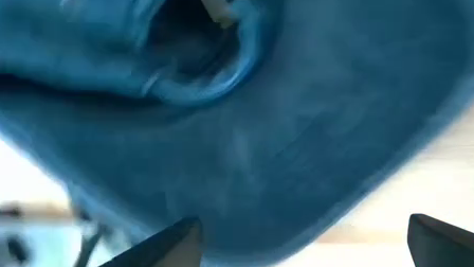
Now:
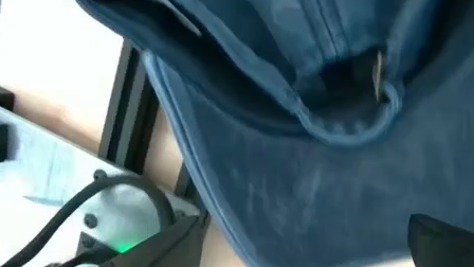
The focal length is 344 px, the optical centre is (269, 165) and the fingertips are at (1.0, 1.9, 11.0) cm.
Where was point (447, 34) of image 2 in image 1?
out of view
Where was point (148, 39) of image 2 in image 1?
out of view
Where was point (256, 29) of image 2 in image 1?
[68, 31]
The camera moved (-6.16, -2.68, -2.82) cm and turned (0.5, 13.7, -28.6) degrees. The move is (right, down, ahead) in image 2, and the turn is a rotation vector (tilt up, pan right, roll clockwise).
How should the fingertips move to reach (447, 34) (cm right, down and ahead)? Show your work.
Same point in image 1: out of view, so can't triangulate
Depth by eye: about 13.8 cm
Right of the camera = (x - centre x) * depth / focal length = (447 - 269) * 13.8 / 344 = 7.1 cm
Down from the camera = (y - centre y) * depth / focal length = (34 - 165) * 13.8 / 344 = -5.3 cm
From the fingertips = (right, down, depth) - fingertips = (7.1, -5.3, 13.8) - (1.0, 1.9, 11.0) = (6.1, -7.2, 2.8) cm
Would closing now pinch that exact spot? no
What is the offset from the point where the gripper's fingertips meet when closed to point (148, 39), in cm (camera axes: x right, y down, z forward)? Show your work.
Same point in image 1: out of view, so can't triangulate
Depth by eye: about 12.2 cm
Right of the camera = (x - centre x) * depth / focal length = (148 - 269) * 12.2 / 344 = -4.3 cm
Down from the camera = (y - centre y) * depth / focal length = (39 - 165) * 12.2 / 344 = -4.5 cm
From the fingertips = (right, down, depth) - fingertips = (-4.3, -4.5, 12.2) - (1.0, 1.9, 11.0) = (-5.3, -6.4, 1.2) cm
Would closing now pinch that exact spot? no
